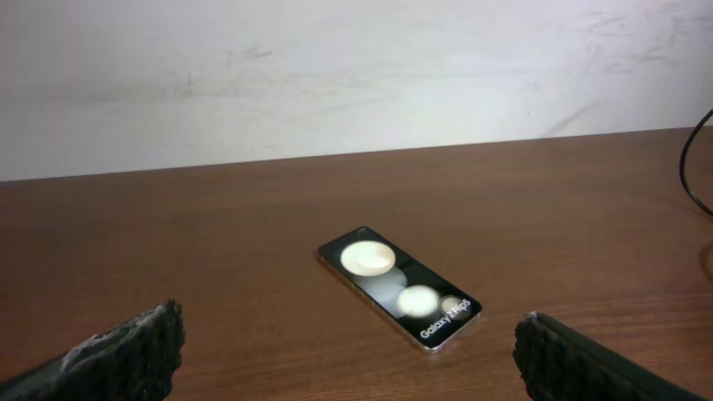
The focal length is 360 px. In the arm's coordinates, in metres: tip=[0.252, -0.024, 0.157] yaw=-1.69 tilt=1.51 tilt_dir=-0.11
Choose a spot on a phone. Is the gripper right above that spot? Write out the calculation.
Phone: at (425, 304)
Where the gripper would land: below the image
Offset right in the image ≈ 0.052 m
Offset up in the image ≈ 0.165 m
Image right, in the arm's axes = (cos(yaw), sin(yaw)) = (cos(-1.69), sin(-1.69)) = (-0.119, -0.993)
Image up, in the arm's axes = (-sin(yaw), cos(yaw)) = (0.993, -0.119)
Move = offset right * image right + offset up * image up = 0.052 * (-0.119, -0.993) + 0.165 * (0.993, -0.119) = (0.158, -0.071) m
New position = tip + move = (0.252, -0.024) + (0.158, -0.071) = (0.410, -0.095) m
Distance to move = sqrt(0.158^2 + (-0.071)^2) = 0.173 m
Lined up (within 0.02 m)? 0.173 >= 0.02, so no
